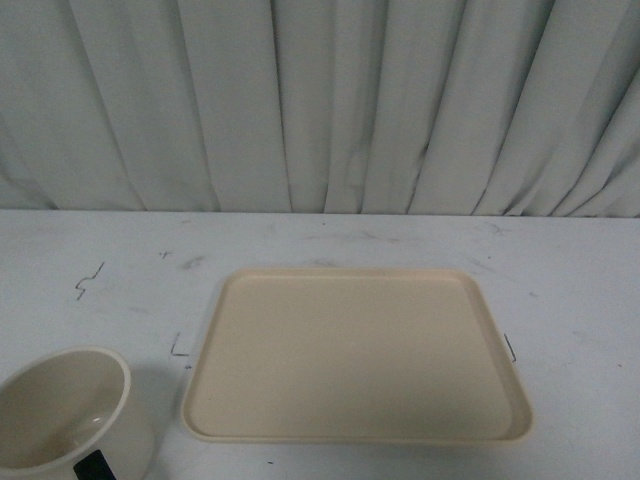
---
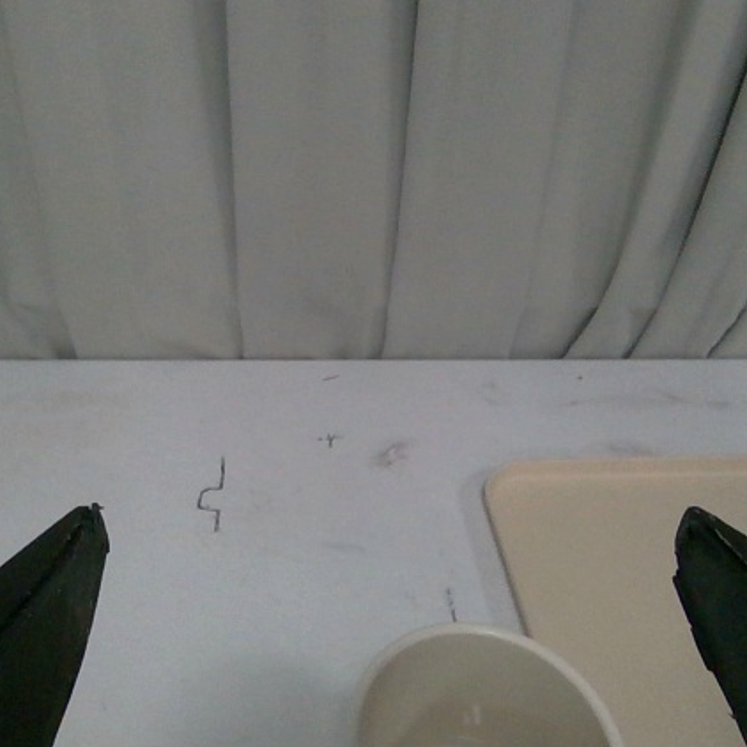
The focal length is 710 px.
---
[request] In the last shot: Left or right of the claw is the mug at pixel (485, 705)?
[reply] Right.
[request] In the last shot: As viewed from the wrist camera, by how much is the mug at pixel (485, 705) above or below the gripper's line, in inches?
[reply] Down: 8 inches.
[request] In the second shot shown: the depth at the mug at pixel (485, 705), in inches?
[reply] 12 inches.
